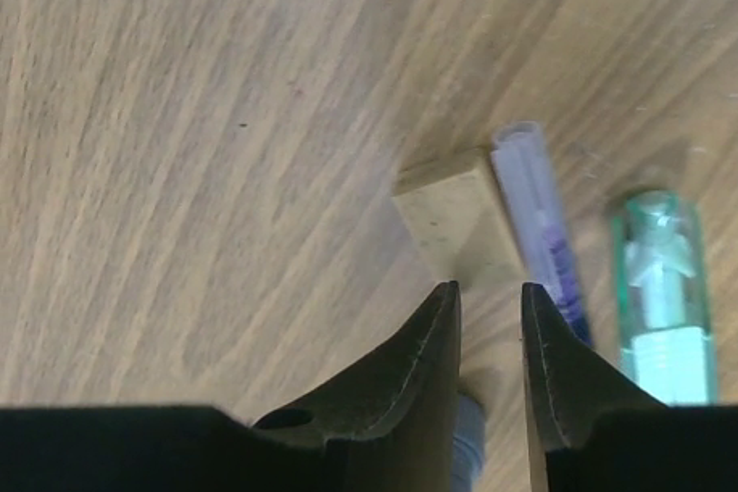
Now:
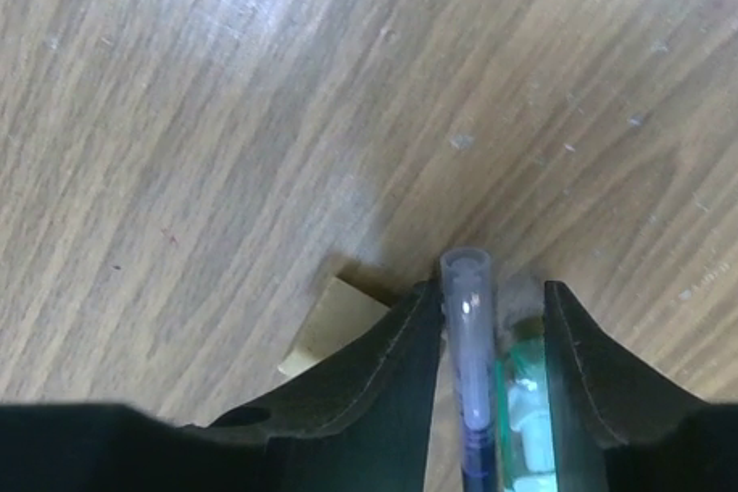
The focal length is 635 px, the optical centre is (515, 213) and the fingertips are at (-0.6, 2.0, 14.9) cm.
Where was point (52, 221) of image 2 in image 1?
[178, 77]
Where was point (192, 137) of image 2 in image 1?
out of view
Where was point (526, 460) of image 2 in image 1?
[645, 317]
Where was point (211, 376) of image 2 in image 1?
[335, 240]
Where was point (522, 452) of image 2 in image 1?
[641, 309]
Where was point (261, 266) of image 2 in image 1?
[388, 120]
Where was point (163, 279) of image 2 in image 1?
[289, 137]
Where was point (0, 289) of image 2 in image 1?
[128, 152]
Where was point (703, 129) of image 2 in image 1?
out of view
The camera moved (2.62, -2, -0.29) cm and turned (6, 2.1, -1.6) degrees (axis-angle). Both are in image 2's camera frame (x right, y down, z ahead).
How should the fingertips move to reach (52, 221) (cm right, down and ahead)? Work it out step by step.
In image 1: (178, 77)
Lens distortion: small
Corrected for the turn = (178, 77) rotated by (-6, -2.1, 1.6) degrees = (157, 134)
Shift in x = 157 - 52 = 105 px
Pixels from centre = 157 - 515 = -358 px
Depth = (focal length · move right - pixels from centre · move ahead) / shift = (635 · 2.62 - (-358) · (-0.29)) / 105 = (1663.7 - 103.82) / 105 = 1559.88 / 105 = 14.9 cm
Right of the camera = (x - centre x) · depth / focal length = (52 - 515) · 14.9 / 635 = -10.9 cm
Down from the camera = (y - centre y) · depth / focal length = (221 - 213) · 14.9 / 635 = 0.2 cm
Offset = (right, down, depth) - fingertips = (-10.9, 0.2, 14.9) - (-0.6, 2.0, 14.9) = (-10.3, -1.8, 0.0) cm
Between the fingers? no
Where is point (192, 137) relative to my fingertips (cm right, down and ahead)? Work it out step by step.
In image 1: out of view, so can't triangulate
Depth ≈ 13.6 cm
Right of the camera = (x - centre x) · depth / focal length = (192 - 515) · 13.6 / 635 = -6.9 cm
Down from the camera = (y - centre y) · depth / focal length = (137 - 213) · 13.6 / 635 = -1.6 cm
Offset = (right, down, depth) - fingertips = (-6.9, -1.6, 13.6) - (-0.6, 2.0, 14.9) = (-6.3, -3.6, -1.3) cm
Between the fingers? no
